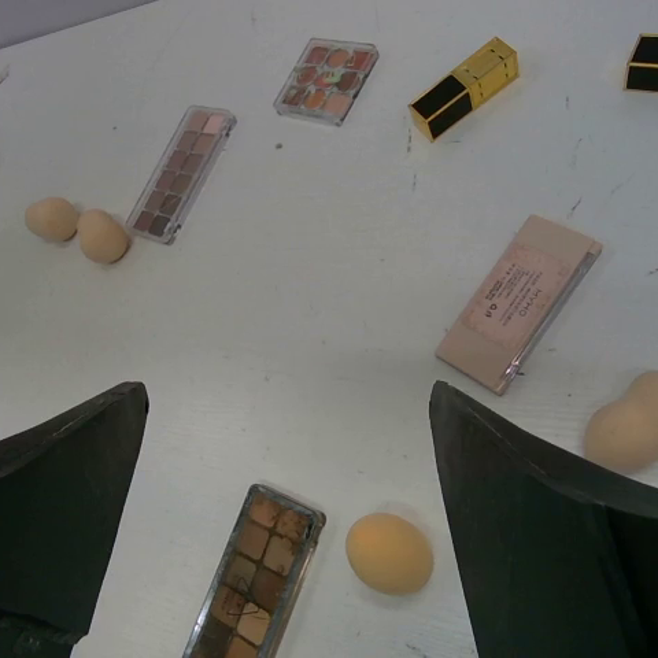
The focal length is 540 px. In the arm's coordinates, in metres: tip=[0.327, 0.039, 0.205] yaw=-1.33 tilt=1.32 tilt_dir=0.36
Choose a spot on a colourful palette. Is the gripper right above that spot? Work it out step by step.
Colourful palette: pixel (332, 69)
Where the gripper would land: (433, 484)
Gap right in the image ≈ -0.051 m
Gap up in the image ≈ 0.332 m
Image right, in the arm's axes = (cos(yaw), sin(yaw)) = (cos(-1.33), sin(-1.33)) = (0.238, -0.971)
Image up, in the arm's axes = (-sin(yaw), cos(yaw)) = (0.971, 0.238)
Move = gap right × image right + gap up × image up = -0.051 × (0.238, -0.971) + 0.332 × (0.971, 0.238) = (0.310, 0.129) m
New position = tip + move = (0.327, 0.039) + (0.310, 0.129) = (0.637, 0.168) m
Distance to move = √(0.310² + 0.129²) = 0.336 m
Lined up (within 0.02 m)? 0.336 ≥ 0.02, so no
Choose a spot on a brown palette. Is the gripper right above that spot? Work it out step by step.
Brown palette: pixel (272, 544)
Where the gripper would land: (433, 484)
Gap right in the image ≈ -0.101 m
Gap up in the image ≈ -0.032 m
Image right, in the arm's axes = (cos(yaw), sin(yaw)) = (cos(-1.33), sin(-1.33)) = (0.238, -0.971)
Image up, in the arm's axes = (-sin(yaw), cos(yaw)) = (0.971, 0.238)
Move = gap right × image right + gap up × image up = -0.101 × (0.238, -0.971) + (-0.032) × (0.971, 0.238) = (-0.055, 0.090) m
New position = tip + move = (0.327, 0.039) + (-0.055, 0.090) = (0.272, 0.129) m
Distance to move = √((-0.055)² + 0.090²) = 0.105 m
Lined up (within 0.02 m)? 0.105 ≥ 0.02, so no
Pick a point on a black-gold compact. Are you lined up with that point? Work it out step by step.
Black-gold compact: pixel (491, 69)
Where the gripper would land: (433, 484)
Gap right in the image ≈ 0.068 m
Gap up in the image ≈ 0.260 m
Image right, in the arm's axes = (cos(yaw), sin(yaw)) = (cos(-1.33), sin(-1.33)) = (0.238, -0.971)
Image up, in the arm's axes = (-sin(yaw), cos(yaw)) = (0.971, 0.238)
Move = gap right × image right + gap up × image up = 0.068 × (0.238, -0.971) + 0.260 × (0.971, 0.238) = (0.269, -0.004) m
New position = tip + move = (0.327, 0.039) + (0.269, -0.004) = (0.596, 0.035) m
Distance to move = √(0.269² + (-0.004)²) = 0.269 m
Lined up (within 0.02 m)? 0.269 ≥ 0.02, so no
